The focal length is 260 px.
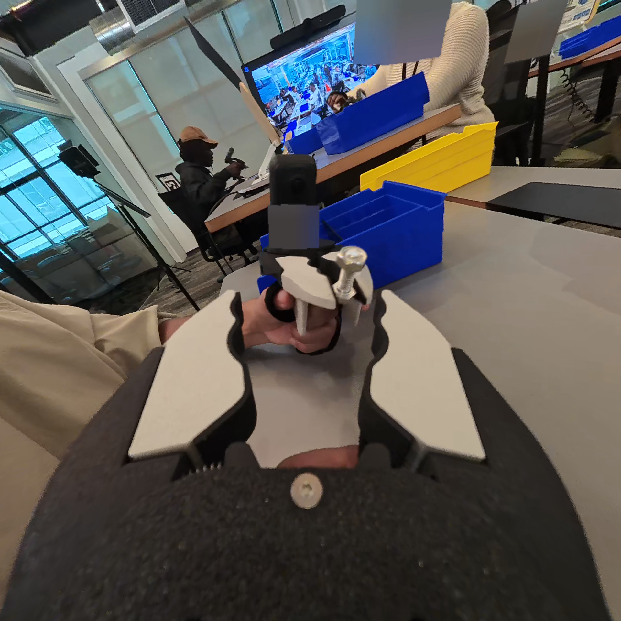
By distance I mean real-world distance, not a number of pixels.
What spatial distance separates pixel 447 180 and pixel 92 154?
518.6cm

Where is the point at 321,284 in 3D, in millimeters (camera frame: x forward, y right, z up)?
(179, 8, 18)

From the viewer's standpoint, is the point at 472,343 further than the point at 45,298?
No

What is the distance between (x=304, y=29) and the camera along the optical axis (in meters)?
2.865

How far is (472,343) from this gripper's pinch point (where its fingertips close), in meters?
0.217

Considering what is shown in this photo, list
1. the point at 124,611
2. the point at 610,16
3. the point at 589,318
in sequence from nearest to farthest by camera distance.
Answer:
the point at 124,611, the point at 589,318, the point at 610,16

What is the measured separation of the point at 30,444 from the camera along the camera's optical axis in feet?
0.875

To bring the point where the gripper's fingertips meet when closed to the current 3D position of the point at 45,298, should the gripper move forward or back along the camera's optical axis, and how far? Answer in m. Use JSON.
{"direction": "forward", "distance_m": 1.124}

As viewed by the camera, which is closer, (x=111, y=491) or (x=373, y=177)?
(x=111, y=491)

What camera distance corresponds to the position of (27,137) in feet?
11.604

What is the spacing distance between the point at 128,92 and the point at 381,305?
17.789 ft

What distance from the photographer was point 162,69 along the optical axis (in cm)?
365.0

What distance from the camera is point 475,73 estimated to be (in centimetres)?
95.9

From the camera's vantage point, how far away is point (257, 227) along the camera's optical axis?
162.2 centimetres

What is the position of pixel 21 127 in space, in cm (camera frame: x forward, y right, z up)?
(345.4, -383.6, 242.9)

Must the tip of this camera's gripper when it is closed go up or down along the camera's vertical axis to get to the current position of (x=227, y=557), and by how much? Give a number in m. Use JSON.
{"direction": "down", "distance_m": 0.049}

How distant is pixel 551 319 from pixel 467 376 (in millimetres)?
263

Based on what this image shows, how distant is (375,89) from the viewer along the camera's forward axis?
1.208 metres

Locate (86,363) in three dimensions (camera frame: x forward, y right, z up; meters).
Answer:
(0.344, -0.296, -0.070)

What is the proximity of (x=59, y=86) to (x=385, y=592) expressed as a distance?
216.41 inches

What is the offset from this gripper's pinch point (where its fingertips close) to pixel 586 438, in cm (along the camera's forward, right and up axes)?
(3.5, 18.9, -9.7)

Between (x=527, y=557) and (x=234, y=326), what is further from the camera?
(x=234, y=326)

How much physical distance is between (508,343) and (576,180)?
41.4 cm

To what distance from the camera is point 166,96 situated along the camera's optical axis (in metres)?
3.794

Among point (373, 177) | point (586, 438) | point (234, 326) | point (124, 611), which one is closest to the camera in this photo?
point (124, 611)

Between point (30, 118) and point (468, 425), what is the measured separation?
5.632 m

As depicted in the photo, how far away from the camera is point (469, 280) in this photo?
349mm
